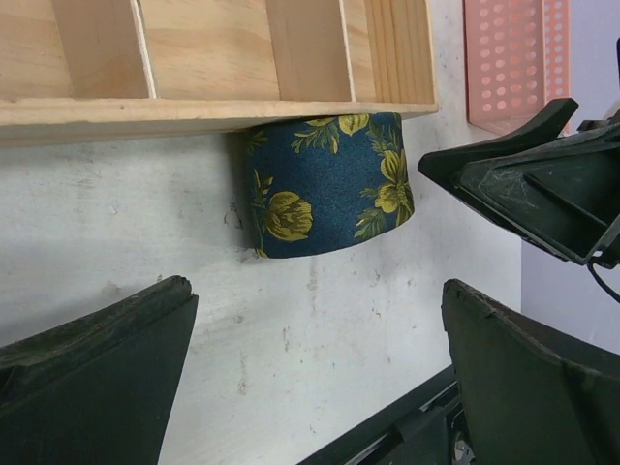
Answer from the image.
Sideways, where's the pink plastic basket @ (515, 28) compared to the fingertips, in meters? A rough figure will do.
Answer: About 0.20 m to the right, I think.
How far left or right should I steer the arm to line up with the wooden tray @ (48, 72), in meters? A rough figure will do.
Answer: Best guess: 0.09 m to the left.
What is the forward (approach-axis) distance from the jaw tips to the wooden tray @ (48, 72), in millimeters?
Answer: Looks like 50 mm.
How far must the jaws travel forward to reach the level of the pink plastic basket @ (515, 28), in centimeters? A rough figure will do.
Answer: About 37 cm along the axis.
